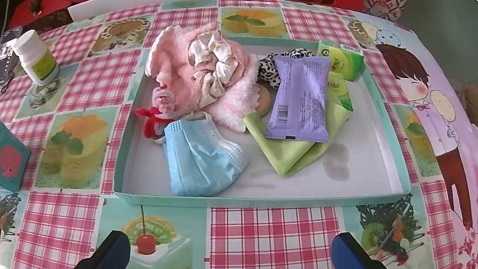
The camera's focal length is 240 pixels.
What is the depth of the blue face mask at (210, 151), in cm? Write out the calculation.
True span ≈ 6.7 cm
Opposite edges: (168, 165), (236, 144)
Span in pixels = √((236 − 168)² + (165 − 144)²) = 71 px
Distance = focal length × true span ÷ span in pixels = 240 × 6.7 ÷ 71 = 22.6 cm
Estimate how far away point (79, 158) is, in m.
0.255
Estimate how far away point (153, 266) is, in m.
0.198
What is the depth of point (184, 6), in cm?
40.7
